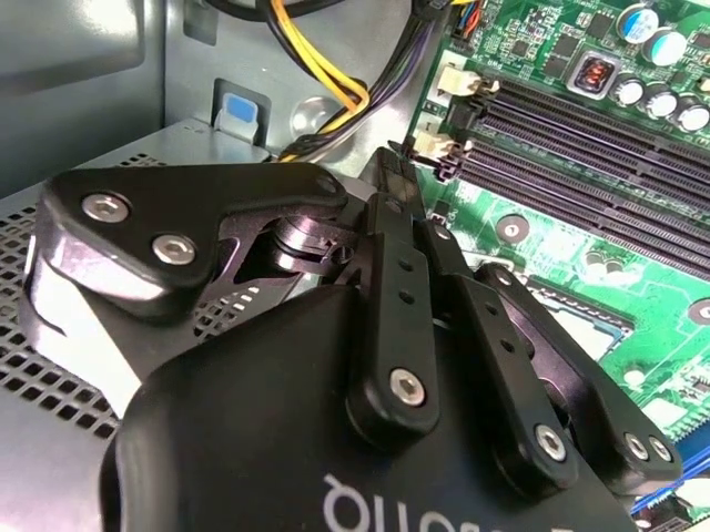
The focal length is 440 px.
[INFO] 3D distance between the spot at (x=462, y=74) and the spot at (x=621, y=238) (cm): 7.7
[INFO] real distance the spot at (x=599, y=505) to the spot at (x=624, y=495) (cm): 1.5
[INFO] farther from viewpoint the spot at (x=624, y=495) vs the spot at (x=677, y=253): spot at (x=677, y=253)
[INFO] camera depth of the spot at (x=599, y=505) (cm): 7.6
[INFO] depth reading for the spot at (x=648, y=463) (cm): 8.6
